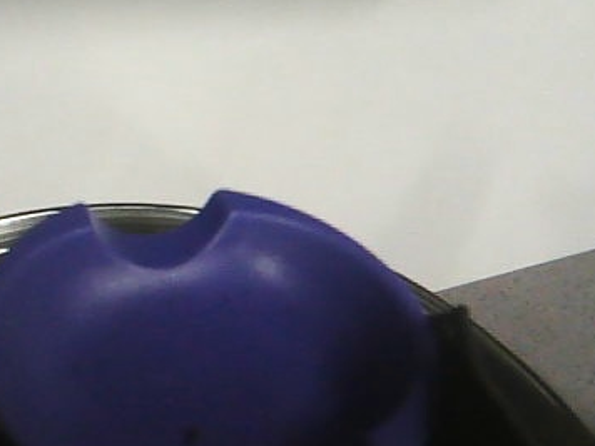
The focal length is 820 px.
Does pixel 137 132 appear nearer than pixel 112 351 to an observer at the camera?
No

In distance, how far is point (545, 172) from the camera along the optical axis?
64.8 cm

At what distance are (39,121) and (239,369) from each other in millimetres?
311

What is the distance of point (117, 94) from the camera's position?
1.342 feet

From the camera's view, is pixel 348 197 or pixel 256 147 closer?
pixel 256 147

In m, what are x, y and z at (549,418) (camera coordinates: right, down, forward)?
(0.025, 0.020, 0.090)

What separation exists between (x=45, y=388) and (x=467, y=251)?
56.7cm

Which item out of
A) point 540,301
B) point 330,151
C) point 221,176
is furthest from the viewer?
point 540,301

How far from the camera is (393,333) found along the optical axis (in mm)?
113

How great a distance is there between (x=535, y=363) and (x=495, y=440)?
20.98 inches

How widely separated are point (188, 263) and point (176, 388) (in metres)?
0.019

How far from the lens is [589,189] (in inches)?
27.25

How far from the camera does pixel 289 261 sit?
12.4cm

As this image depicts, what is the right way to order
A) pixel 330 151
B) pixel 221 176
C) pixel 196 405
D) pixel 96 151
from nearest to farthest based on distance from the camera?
pixel 196 405 < pixel 96 151 < pixel 221 176 < pixel 330 151

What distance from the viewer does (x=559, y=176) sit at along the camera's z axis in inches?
26.00

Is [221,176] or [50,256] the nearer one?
[50,256]

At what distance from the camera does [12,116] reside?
383mm

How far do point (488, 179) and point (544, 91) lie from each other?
7.3 cm

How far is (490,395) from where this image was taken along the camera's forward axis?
0.093 metres

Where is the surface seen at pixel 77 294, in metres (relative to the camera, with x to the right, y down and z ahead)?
(-0.030, 0.010, 0.111)

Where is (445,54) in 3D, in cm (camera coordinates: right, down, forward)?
(9.3, -10.7, 52.4)

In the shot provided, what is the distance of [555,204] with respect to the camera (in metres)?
0.678

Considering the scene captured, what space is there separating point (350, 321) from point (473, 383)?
0.025m
